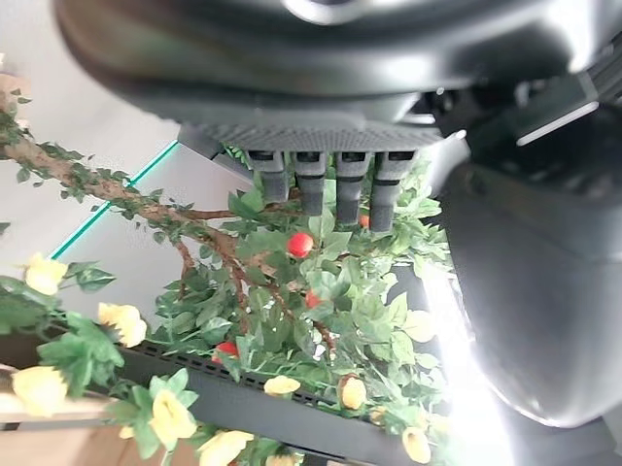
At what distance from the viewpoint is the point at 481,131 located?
0.061 m

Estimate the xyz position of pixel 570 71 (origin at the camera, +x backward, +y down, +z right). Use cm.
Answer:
(-4.9, -2.8, 4.0)

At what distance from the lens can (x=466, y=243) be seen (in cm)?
7.7

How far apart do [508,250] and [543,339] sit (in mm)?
24

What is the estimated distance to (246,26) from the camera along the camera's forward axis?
43mm

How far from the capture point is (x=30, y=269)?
207 mm

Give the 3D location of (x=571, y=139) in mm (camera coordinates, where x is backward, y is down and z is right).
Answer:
(-54, -19, 45)

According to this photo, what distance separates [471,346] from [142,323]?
244 mm

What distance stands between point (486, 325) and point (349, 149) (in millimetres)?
63

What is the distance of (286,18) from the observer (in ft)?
0.138

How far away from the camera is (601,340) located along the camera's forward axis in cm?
6.4

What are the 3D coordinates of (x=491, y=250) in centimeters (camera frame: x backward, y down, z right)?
(-7.1, 0.2, 4.0)

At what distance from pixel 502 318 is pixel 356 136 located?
0.197 feet

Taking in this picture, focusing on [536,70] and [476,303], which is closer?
[536,70]

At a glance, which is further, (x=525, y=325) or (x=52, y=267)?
(x=52, y=267)

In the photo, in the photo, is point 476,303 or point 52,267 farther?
point 52,267

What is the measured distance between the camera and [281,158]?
0.125m

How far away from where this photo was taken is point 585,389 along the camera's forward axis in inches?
2.87

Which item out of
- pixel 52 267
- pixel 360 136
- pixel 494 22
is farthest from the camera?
pixel 52 267

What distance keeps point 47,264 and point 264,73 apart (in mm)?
253

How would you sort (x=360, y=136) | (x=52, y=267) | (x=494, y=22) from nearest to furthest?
(x=494, y=22), (x=360, y=136), (x=52, y=267)

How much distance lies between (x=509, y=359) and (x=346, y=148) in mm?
74

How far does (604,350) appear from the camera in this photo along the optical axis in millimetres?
66
